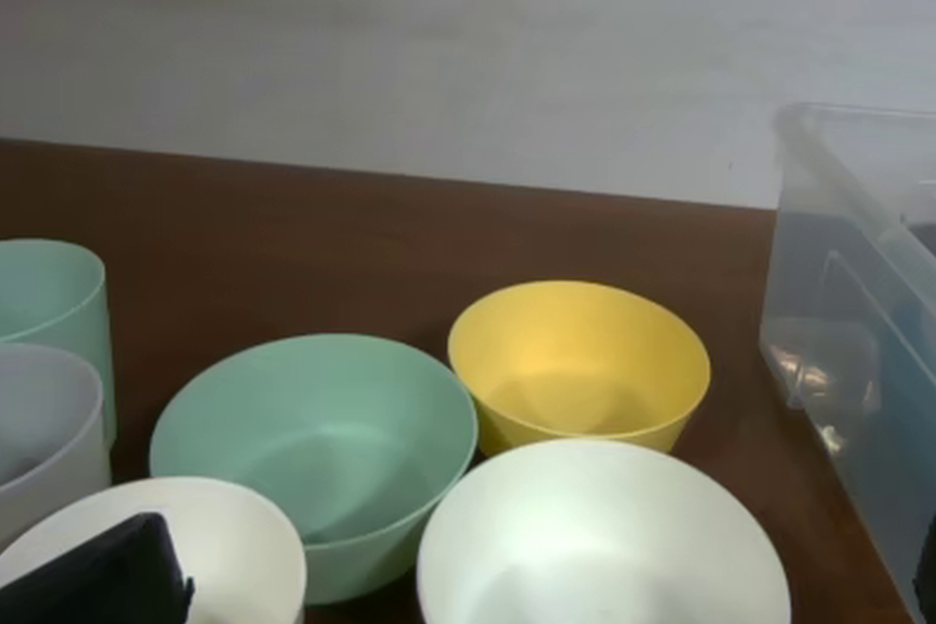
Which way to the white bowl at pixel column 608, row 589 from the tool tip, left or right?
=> Looks like right.
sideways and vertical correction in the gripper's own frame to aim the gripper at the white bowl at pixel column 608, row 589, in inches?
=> To line the gripper up with the white bowl at pixel column 608, row 589 in its own frame, it should move 0.7 in to the right and 6.3 in down.
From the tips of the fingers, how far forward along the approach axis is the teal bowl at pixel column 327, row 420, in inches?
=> 8.4 in ahead.
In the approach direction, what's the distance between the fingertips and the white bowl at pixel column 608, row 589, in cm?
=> 13.8 cm ahead.
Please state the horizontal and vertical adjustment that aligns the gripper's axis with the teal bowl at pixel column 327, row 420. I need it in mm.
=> Aligning the claw with the teal bowl at pixel column 327, row 420 in the gripper's frame takes 105 mm to the left and 139 mm down.
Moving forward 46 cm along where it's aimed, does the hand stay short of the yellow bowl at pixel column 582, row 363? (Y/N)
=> N
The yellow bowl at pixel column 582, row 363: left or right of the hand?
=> Going by the photo, right.
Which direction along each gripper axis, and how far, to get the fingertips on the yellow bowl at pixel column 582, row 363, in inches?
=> Shift 0.5 in to the right, 5.8 in down and 10.9 in forward.
